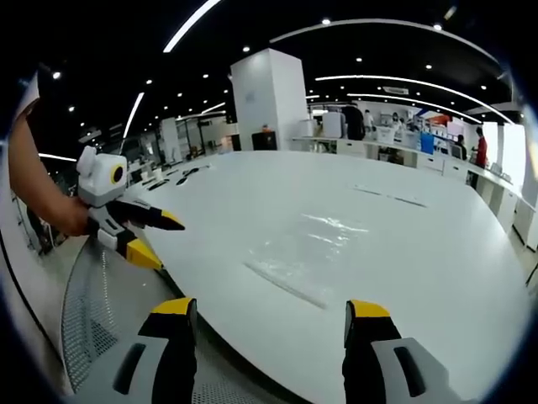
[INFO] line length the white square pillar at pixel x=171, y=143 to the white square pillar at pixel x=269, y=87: 437.1 cm
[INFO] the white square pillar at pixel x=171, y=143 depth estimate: 507.3 cm
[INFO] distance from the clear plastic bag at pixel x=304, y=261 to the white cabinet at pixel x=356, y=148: 235.8 cm
